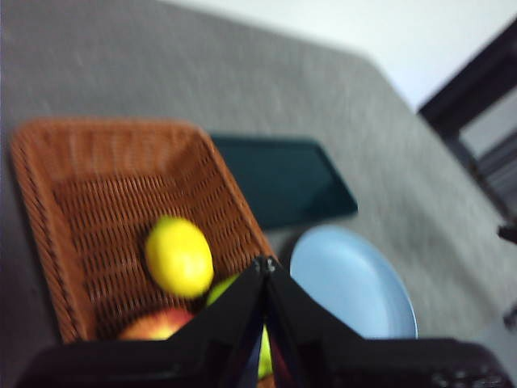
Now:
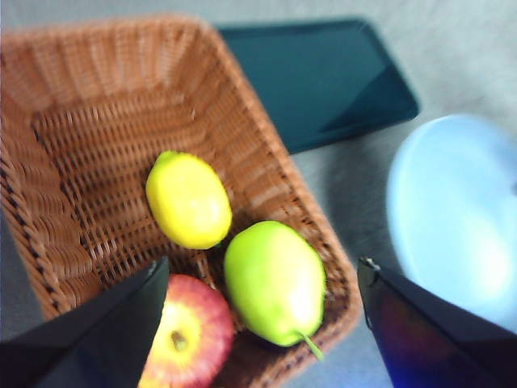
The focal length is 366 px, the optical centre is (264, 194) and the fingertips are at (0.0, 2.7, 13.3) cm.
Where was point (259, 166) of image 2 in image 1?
[236, 235]
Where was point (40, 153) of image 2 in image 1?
[59, 212]
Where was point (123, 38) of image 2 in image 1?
[139, 133]
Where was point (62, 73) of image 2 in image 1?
[86, 153]
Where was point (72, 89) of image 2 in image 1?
[90, 166]
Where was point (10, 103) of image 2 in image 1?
[44, 170]
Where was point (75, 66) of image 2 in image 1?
[98, 149]
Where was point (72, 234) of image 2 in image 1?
[78, 277]
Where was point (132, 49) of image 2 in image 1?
[143, 142]
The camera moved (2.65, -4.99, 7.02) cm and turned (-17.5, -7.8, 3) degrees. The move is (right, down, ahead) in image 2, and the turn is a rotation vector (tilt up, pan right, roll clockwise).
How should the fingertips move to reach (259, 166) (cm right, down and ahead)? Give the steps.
Same point in image 1: (236, 235)
Lens distortion: small
Corrected for the turn = (236, 235) rotated by (17.5, 7.8, -3) degrees = (285, 122)
Parallax in y = 122 - 166 = -44 px
Pixels from centre = 122 - 194 = -72 px
Depth = (focal length * move down - pixels from centre * move ahead) / parallax = (366 * (-4.99) - (-72) * 7.02) / (-44) = (-1826.34 - (-505.44)) / (-44) = -1320.9 / (-44) = 30.0 cm
Right of the camera = (x - centre x) * depth / focal length = (259 - 264) * 30.0 / 366 = -0.4 cm
Down from the camera = (y - centre y) * depth / focal length = (166 - 194) * 30.0 / 366 = -2.3 cm
Offset = (right, down, depth) - fingertips = (-0.4, -2.3, 30.0) - (0.0, 2.7, 13.3) = (-0.4, -5.0, 16.7) cm
Is that point where the fingertips would close? no
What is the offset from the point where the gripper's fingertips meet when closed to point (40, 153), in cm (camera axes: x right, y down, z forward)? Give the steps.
Same point in image 1: (59, 212)
Lens distortion: small
Corrected for the turn = (59, 212) rotated by (17.5, 7.8, -3) degrees = (114, 110)
Parallax in x = 114 - 40 = 74 px
Pixels from centre = 114 - 264 = -150 px
Depth = (focal length * move right - pixels from centre * move ahead) / parallax = (366 * 2.65 - (-150) * 7.02) / 74 = (969.9 - (-1053)) / 74 = 2022.9 / 74 = 27.3 cm
Right of the camera = (x - centre x) * depth / focal length = (40 - 264) * 27.3 / 366 = -16.7 cm
Down from the camera = (y - centre y) * depth / focal length = (153 - 194) * 27.3 / 366 = -3.1 cm
Offset = (right, down, depth) - fingertips = (-16.7, -3.1, 27.3) - (0.0, 2.7, 13.3) = (-16.7, -5.8, 14.0) cm
Is that point where the fingertips would close? no
